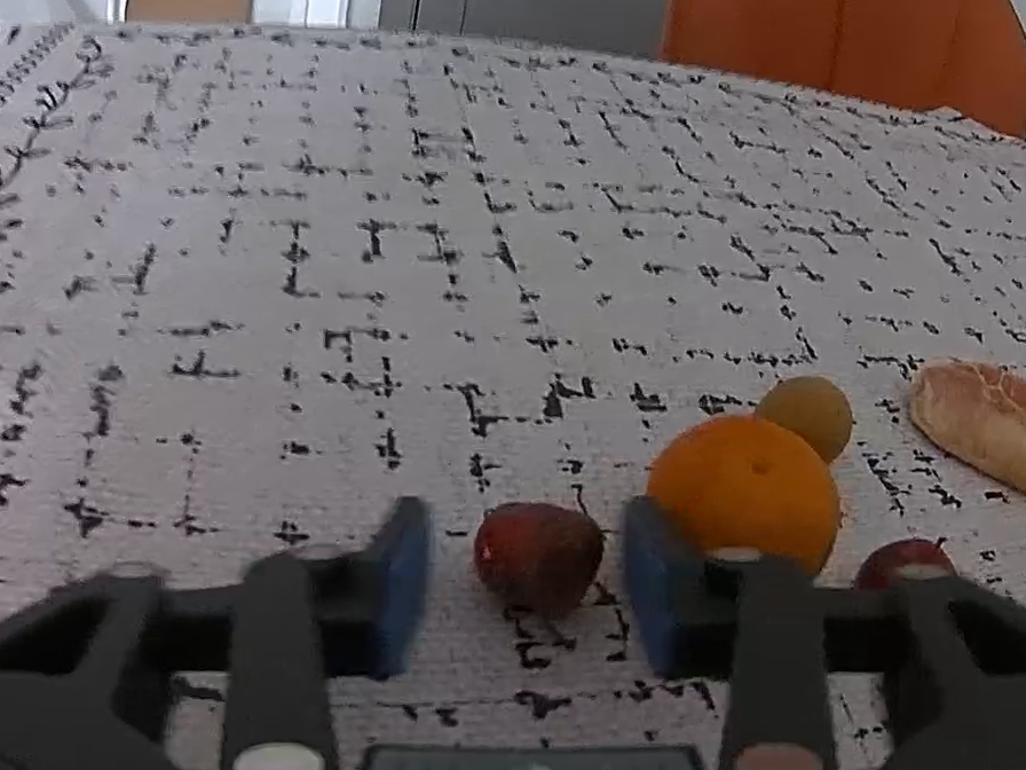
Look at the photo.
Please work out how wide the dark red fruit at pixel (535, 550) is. 1.0 inches
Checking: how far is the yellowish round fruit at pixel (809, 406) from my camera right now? 8.2 inches
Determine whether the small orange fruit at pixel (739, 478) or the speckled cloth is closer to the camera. The small orange fruit
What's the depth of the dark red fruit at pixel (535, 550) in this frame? 6.1 inches
